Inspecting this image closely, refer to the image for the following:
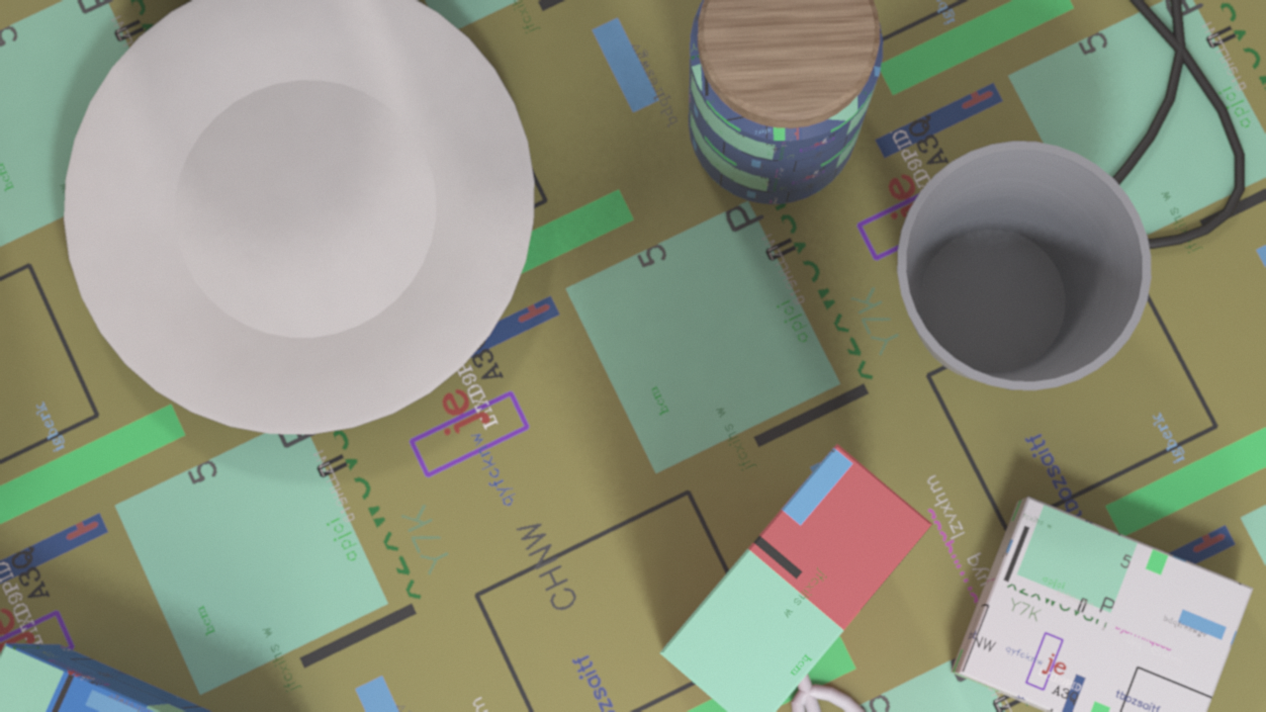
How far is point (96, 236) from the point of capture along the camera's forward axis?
0.852 metres

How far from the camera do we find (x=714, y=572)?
0.845 meters

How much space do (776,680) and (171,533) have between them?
0.968 ft

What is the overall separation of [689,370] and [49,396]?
252 mm

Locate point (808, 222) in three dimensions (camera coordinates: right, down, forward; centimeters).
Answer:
(6.9, -5.2, 86.3)

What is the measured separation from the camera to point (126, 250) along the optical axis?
855mm

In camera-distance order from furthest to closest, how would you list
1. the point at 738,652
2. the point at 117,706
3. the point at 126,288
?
the point at 126,288 → the point at 117,706 → the point at 738,652

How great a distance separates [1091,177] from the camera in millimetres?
783

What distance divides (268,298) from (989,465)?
0.289 m

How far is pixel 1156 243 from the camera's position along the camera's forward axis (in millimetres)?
855

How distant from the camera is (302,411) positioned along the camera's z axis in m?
0.840

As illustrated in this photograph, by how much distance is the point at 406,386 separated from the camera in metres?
0.840

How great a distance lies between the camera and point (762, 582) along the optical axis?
0.665 meters

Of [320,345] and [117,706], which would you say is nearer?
[117,706]

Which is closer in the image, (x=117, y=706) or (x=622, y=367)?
(x=117, y=706)

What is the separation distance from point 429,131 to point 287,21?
0.234 feet

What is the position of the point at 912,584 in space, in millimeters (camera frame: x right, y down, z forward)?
(108, 88, 843)

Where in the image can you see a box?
(796, 586)
